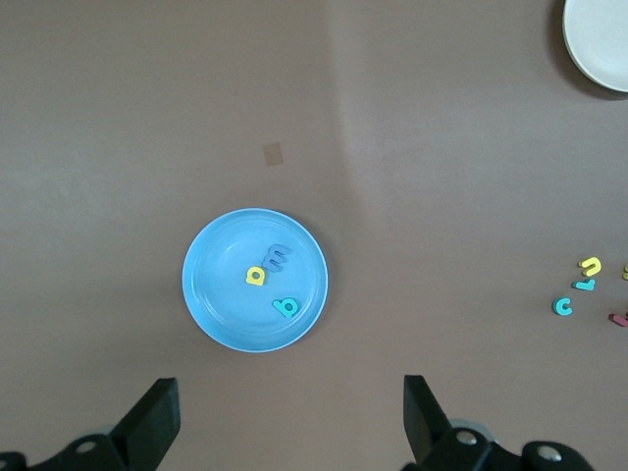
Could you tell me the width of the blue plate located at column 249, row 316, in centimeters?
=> about 19.6 cm
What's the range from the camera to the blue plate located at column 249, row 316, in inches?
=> about 21.3 in
